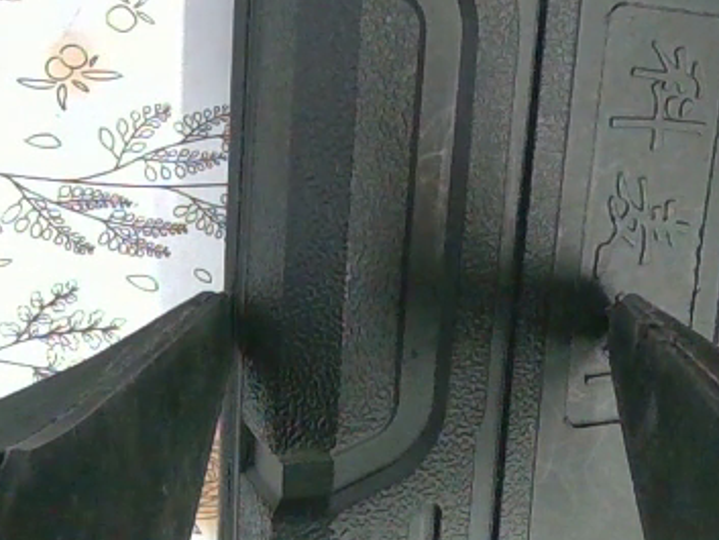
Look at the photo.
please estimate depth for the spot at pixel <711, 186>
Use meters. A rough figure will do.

Along the camera's viewing axis, the spot at pixel <711, 186> is 0.15m out.

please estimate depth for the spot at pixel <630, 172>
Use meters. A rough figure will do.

Along the camera's viewing axis, the spot at pixel <630, 172> is 0.14m out.

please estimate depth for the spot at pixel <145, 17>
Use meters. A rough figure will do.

Along the camera's viewing axis, the spot at pixel <145, 17> is 0.17m out.

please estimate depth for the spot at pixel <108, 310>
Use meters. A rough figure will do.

Along the camera's viewing axis, the spot at pixel <108, 310> is 0.18m out.

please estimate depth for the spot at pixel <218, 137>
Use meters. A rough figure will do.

Along the camera's viewing axis, the spot at pixel <218, 137> is 0.18m out.

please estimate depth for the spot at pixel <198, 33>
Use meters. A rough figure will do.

Along the camera's viewing axis, the spot at pixel <198, 33> is 0.17m out.

